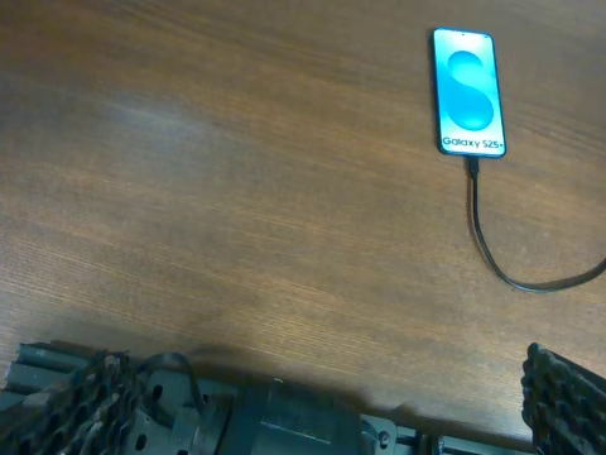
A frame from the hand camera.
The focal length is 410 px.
How far ahead of the fingertips, along the approach axis, is the phone at x=466, y=81? -> approx. 0.414 meters
gripper cam: up or down to line up with the phone at x=466, y=81? -> up
Would you need to slide right to line up with the phone at x=466, y=81? -> yes
